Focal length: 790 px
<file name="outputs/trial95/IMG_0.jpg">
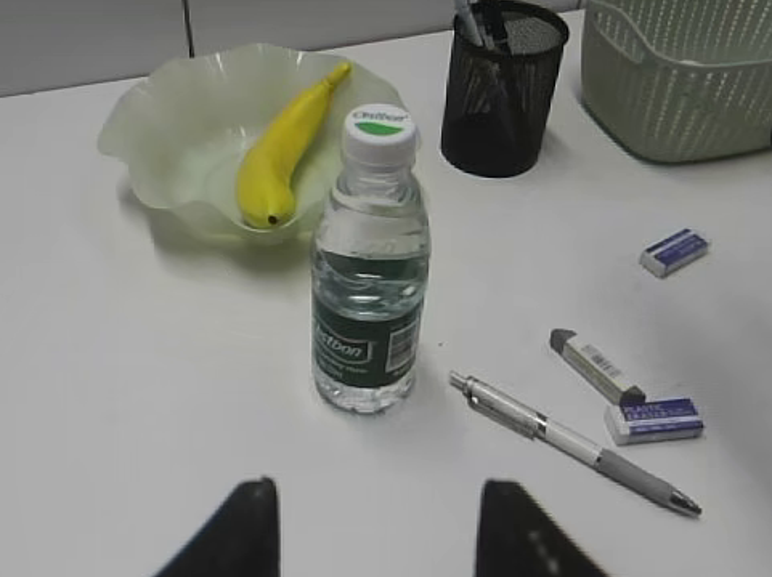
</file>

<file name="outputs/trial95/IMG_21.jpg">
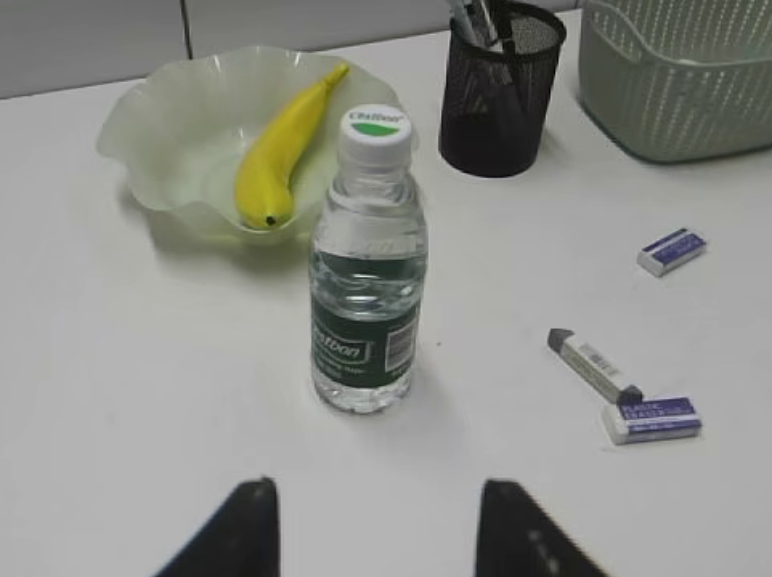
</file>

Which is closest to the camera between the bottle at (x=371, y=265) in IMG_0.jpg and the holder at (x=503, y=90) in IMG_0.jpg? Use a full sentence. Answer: The bottle at (x=371, y=265) in IMG_0.jpg and the holder at (x=503, y=90) in IMG_0.jpg differ in depth, and the closer of them is the bottle.
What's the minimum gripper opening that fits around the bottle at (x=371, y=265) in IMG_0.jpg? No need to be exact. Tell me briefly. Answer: The bottle at (x=371, y=265) in IMG_0.jpg is roughly 55 mm across.
